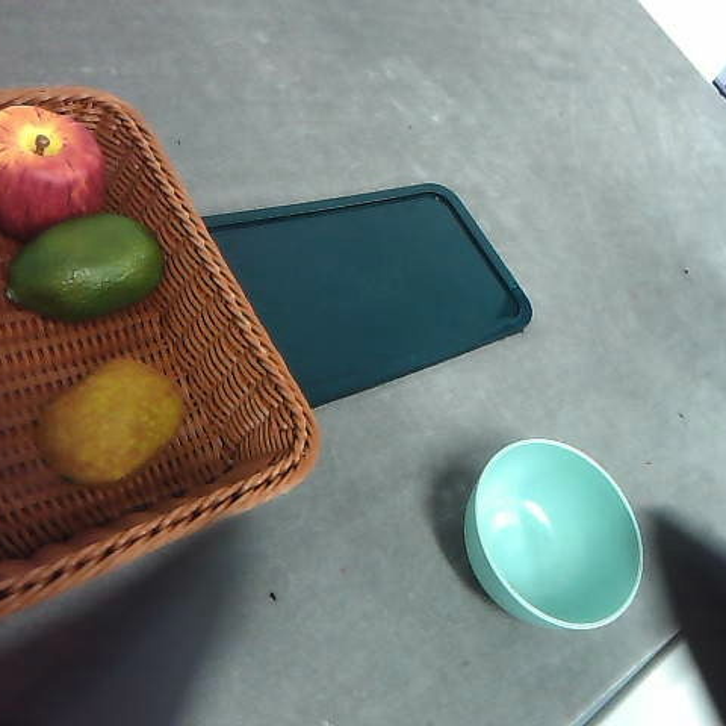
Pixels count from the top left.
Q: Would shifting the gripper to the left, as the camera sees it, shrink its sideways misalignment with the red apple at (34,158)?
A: yes
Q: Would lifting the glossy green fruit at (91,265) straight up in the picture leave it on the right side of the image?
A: no
